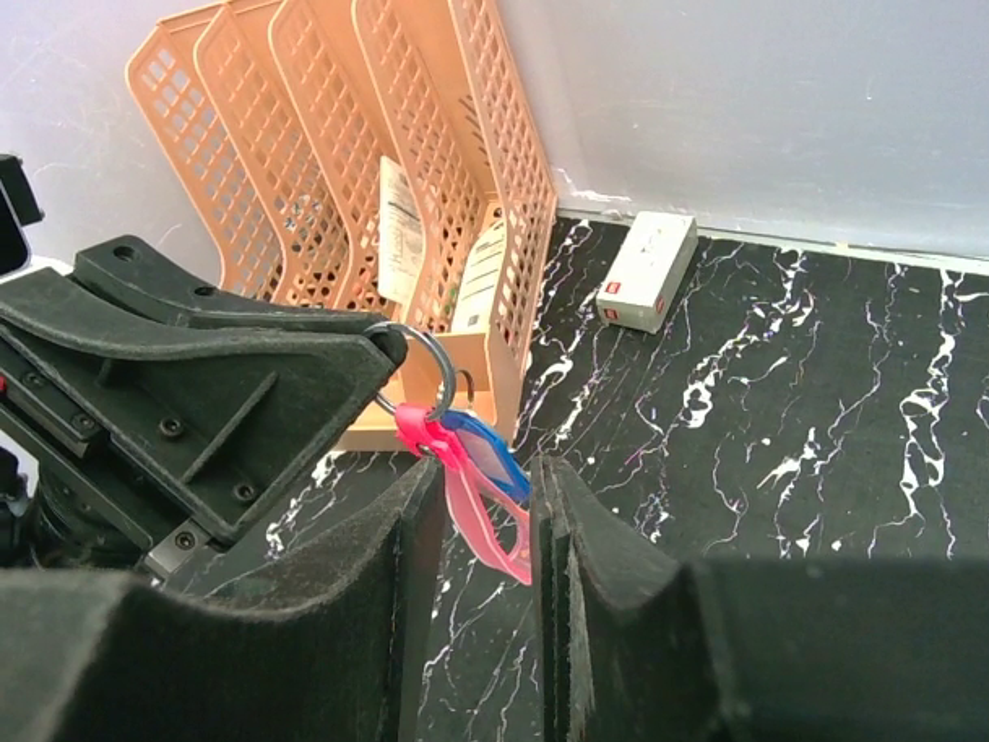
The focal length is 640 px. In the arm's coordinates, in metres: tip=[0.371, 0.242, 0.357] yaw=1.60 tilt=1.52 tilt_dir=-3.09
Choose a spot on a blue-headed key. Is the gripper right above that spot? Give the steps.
Blue-headed key: pixel (491, 453)
Where the gripper would land: (675, 714)
Gap right in the image ~ -0.009 m
Gap up in the image ~ 0.021 m
Image right, in the arm's axes = (cos(yaw), sin(yaw)) = (cos(1.60), sin(1.60)) = (-0.029, 1.000)
Image up, in the arm's axes = (-sin(yaw), cos(yaw)) = (-1.000, -0.029)
Move = gap right * image right + gap up * image up = -0.009 * (-0.029, 1.000) + 0.021 * (-1.000, -0.029) = (-0.021, -0.010) m
Goal = tip + move = (0.371, 0.242) + (-0.021, -0.010) = (0.350, 0.232) m
Distance to move = sqrt((-0.021)**2 + (-0.010)**2) = 0.023 m
Lined up (within 0.02 m)? 0.023 >= 0.02, so no
